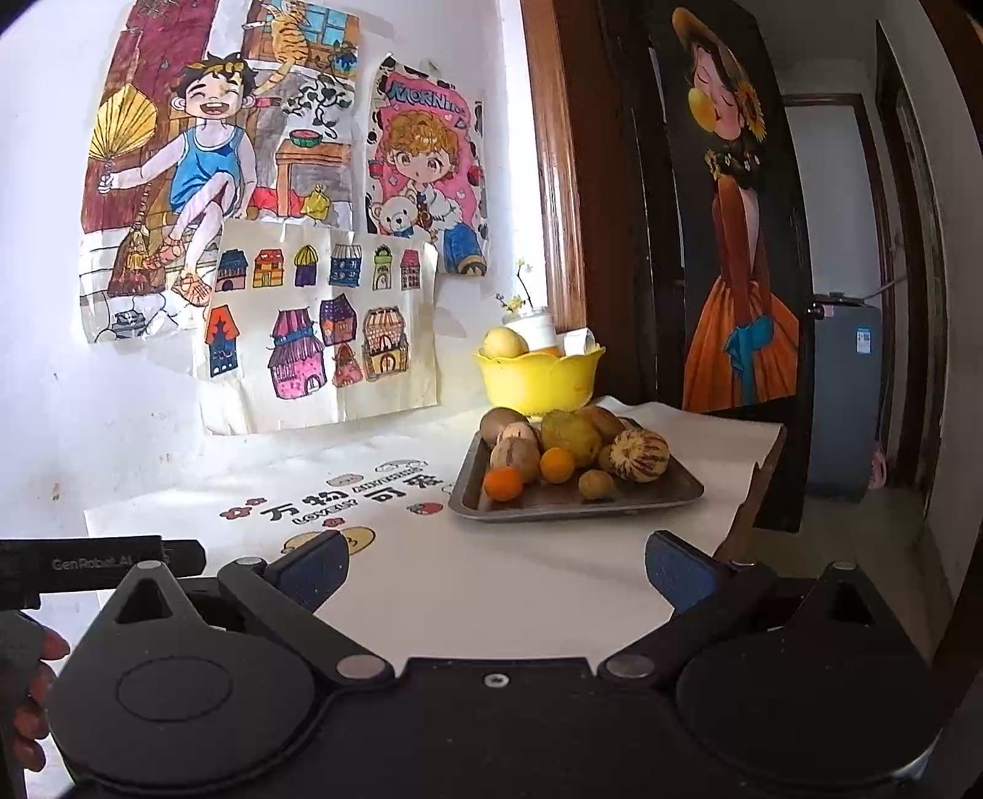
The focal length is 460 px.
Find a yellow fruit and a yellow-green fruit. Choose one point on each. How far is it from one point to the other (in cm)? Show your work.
Yellow fruit: pixel (502, 342), depth ≈ 64.3 cm
Yellow-green fruit: pixel (572, 435), depth ≈ 44.1 cm
Difference in the image plane ≈ 14.2 cm
Depth difference = 64.3 − 44.1 = 20.2 cm
Straight-line distance = √(difference in the image plane² + depth difference²) = √(14.2² + 20.2²) = 24.7 cm
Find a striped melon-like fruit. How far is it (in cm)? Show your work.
Position in the image: (642, 453)
Opposite edges: (637, 482), (642, 429)
Apparent size = √((642 − 637)² + (482 − 429)²) = 53 px
Real size ≈ 4.6 cm
Distance = focal length × real size / apparent size = 460 × 4.6 / 53 = 39.9 cm
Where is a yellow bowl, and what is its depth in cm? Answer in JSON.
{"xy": [535, 381], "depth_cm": 65.3}
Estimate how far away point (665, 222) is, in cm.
91.6
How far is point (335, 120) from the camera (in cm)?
51.6
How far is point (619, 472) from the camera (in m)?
0.40
